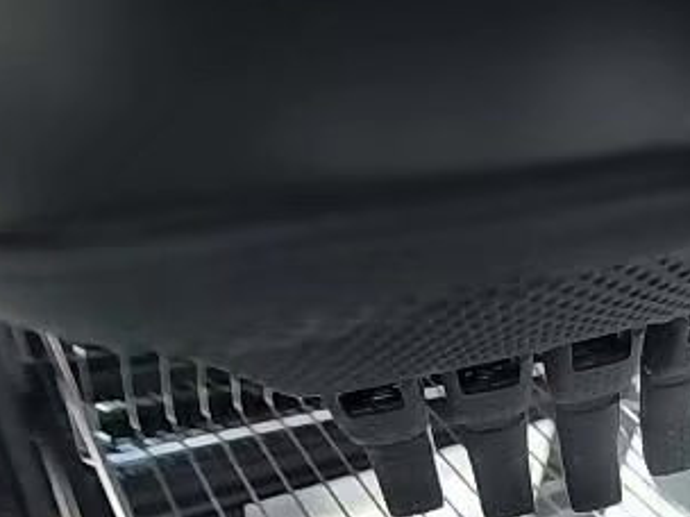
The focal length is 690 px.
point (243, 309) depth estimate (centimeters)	7
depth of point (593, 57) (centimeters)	5
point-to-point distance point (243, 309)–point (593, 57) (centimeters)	4
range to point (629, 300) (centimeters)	7
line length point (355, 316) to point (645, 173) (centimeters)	3
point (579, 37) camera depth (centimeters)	5
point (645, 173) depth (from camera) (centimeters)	6
